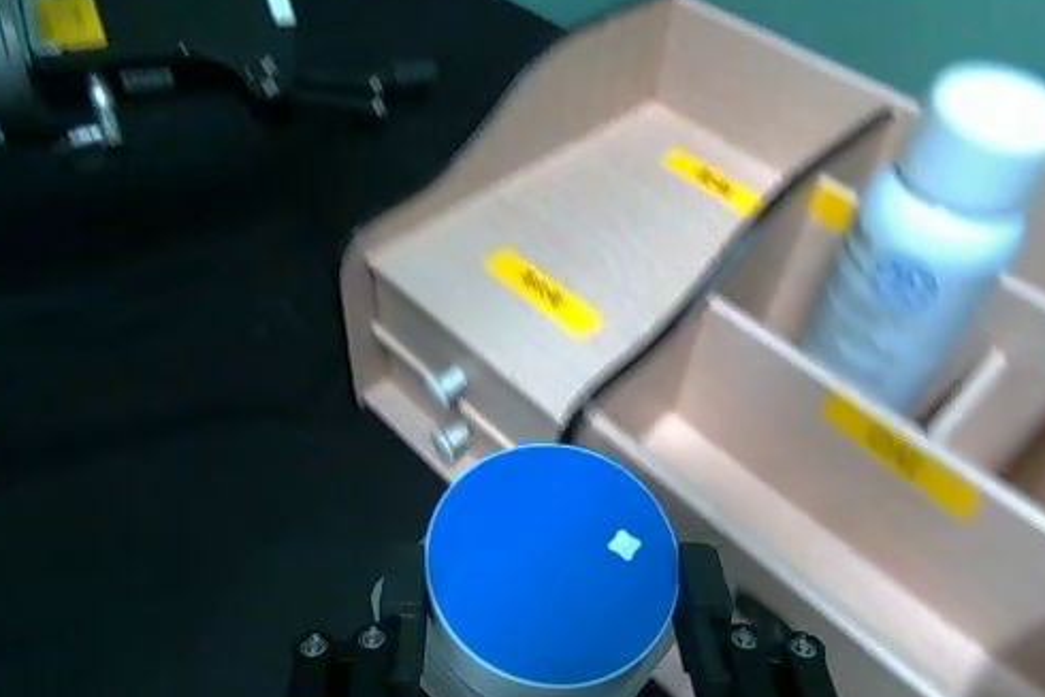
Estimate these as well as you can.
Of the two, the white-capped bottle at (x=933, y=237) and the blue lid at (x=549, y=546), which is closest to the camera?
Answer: The blue lid is the nearer one.
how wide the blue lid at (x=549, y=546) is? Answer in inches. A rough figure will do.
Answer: 2 in or so.
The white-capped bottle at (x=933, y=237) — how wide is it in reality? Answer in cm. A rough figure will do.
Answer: My estimate is 4 cm.
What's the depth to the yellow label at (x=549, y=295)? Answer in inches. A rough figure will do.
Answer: About 12 in from the camera.
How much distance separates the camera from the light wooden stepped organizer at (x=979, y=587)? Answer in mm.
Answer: Estimated at 250 mm.
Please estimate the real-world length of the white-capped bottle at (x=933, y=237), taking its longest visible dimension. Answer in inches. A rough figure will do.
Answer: 4 in or so.
